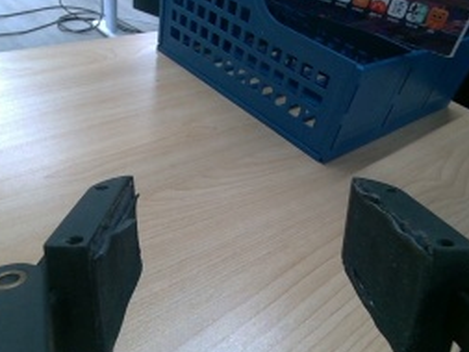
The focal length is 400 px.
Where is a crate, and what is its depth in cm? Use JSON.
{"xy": [332, 100], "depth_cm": 32.3}
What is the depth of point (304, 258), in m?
0.27
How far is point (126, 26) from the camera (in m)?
1.92
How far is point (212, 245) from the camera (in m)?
0.26
